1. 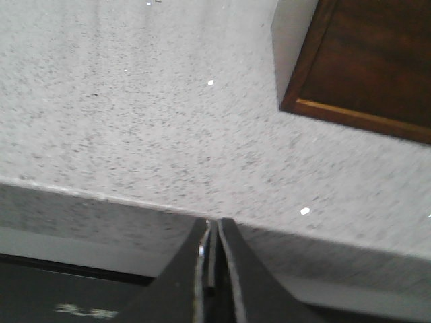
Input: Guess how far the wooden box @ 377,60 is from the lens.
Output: ~256 millimetres
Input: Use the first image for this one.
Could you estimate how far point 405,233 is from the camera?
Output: ~199 millimetres
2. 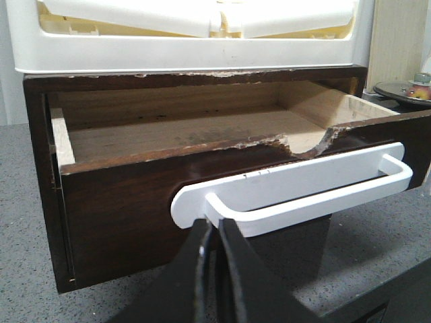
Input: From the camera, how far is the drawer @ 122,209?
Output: ~159 millimetres
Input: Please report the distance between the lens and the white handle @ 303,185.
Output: ~187 millimetres
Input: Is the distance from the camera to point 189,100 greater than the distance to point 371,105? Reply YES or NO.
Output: YES
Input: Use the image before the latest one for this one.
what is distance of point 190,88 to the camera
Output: ~296 millimetres
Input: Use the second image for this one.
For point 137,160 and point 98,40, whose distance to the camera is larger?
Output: Point 98,40
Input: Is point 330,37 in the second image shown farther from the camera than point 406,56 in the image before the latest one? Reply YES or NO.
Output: YES
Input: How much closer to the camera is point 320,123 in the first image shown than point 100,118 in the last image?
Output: 102 millimetres
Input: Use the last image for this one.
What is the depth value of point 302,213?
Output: ~162 millimetres
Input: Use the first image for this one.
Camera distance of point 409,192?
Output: ~231 millimetres
